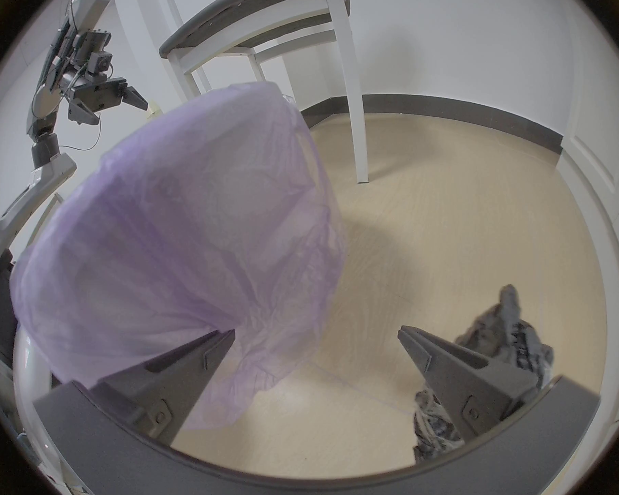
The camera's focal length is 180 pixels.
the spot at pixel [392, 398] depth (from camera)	14.9 cm.
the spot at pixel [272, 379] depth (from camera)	19.6 cm.
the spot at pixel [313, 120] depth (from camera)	73.7 cm.
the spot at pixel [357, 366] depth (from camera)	18.3 cm.
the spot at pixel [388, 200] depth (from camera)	32.8 cm.
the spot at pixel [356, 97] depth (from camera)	24.3 cm.
